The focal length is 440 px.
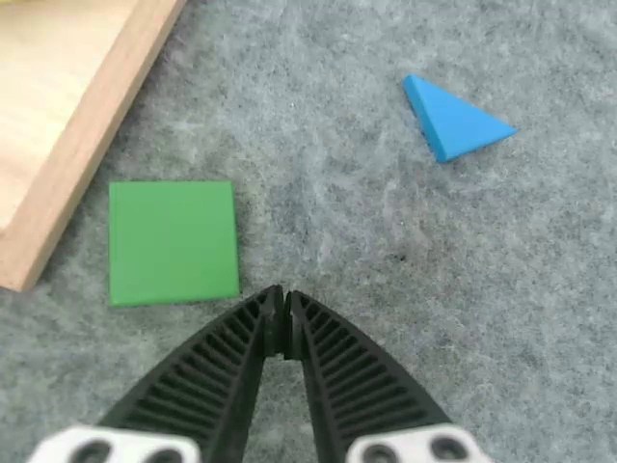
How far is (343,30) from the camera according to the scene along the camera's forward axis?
16.9 cm

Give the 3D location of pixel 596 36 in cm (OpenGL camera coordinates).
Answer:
(13.6, 8.9, -20.3)

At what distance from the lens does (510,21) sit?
0.191 metres

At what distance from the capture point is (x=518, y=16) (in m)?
0.193

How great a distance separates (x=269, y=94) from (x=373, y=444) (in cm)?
12.2

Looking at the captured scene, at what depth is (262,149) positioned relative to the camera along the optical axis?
0.504 feet

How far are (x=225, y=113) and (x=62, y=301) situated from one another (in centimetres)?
7.9

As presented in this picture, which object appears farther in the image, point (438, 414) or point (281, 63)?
point (281, 63)

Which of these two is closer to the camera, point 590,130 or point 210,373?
point 210,373

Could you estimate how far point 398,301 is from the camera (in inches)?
6.15

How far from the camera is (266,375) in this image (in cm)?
14.0

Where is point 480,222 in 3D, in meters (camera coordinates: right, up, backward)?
(0.069, 0.002, -0.171)

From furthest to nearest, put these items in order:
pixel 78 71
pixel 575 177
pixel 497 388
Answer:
pixel 575 177 > pixel 497 388 > pixel 78 71

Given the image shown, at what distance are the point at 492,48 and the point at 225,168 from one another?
0.126m

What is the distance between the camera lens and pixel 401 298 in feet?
0.514

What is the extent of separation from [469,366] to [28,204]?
0.502 feet

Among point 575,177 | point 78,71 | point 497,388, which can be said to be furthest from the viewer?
point 575,177

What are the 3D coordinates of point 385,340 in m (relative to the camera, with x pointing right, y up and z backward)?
(0.028, -0.040, -0.153)

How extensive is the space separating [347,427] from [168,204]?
83 millimetres

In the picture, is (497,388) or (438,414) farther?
(497,388)

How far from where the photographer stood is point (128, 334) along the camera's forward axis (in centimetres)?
13.3

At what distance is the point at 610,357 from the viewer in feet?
0.579

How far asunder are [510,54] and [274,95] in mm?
107
